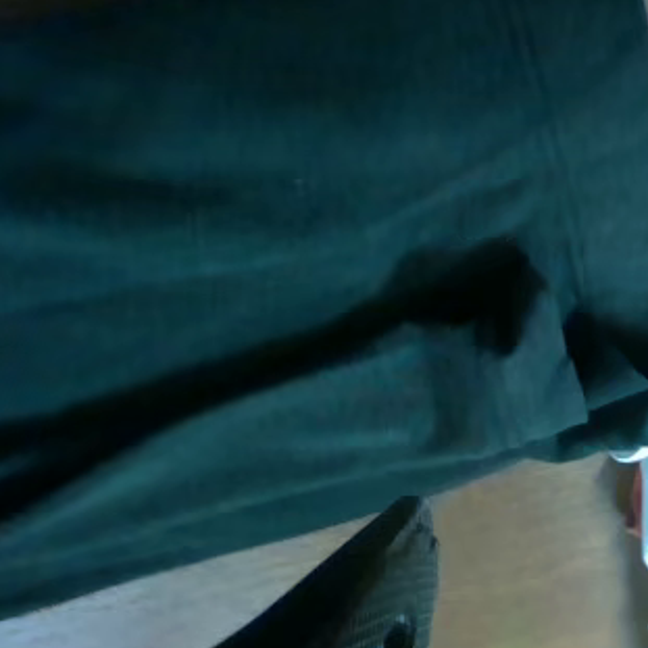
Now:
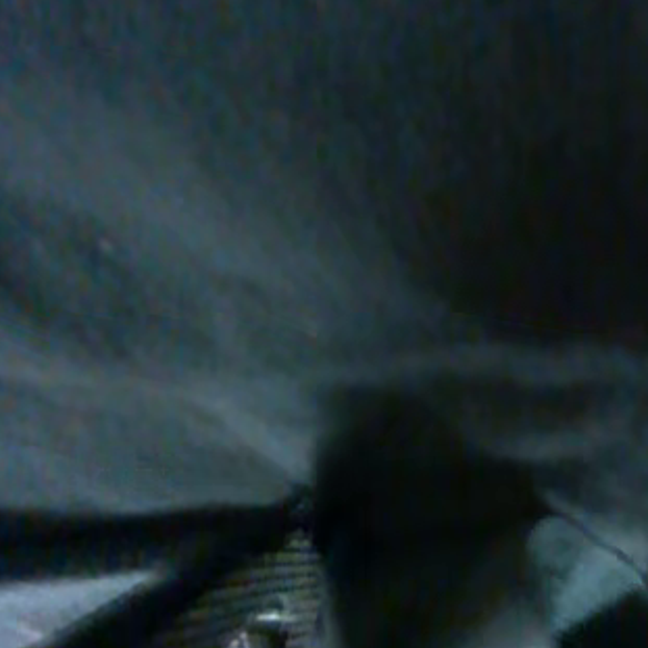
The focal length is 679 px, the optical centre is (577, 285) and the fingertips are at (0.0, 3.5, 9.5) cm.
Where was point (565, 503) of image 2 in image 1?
[528, 249]
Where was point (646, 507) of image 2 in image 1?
[561, 237]
